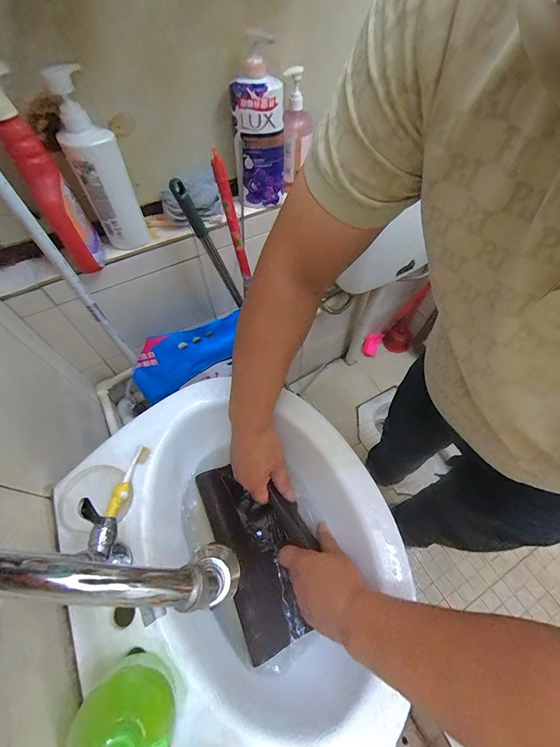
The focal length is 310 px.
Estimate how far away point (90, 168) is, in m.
0.506
